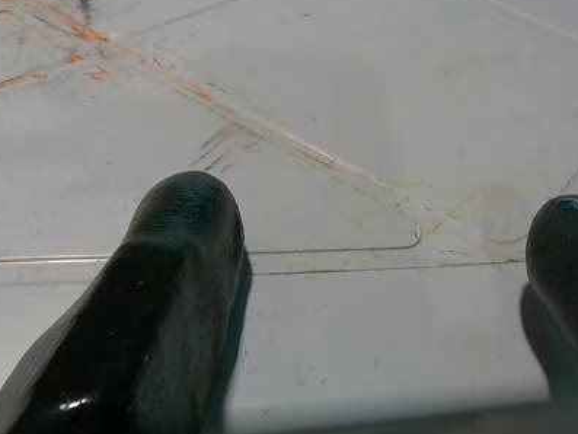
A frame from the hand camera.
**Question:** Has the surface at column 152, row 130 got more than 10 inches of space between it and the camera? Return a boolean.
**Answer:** False

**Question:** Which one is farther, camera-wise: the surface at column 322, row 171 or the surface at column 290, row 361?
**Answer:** surface at column 322, row 171

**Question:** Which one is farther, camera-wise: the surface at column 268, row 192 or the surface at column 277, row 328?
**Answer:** surface at column 268, row 192

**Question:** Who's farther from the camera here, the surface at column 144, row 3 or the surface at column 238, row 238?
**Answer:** surface at column 144, row 3

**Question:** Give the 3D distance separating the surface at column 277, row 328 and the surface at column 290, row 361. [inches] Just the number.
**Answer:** 0.3

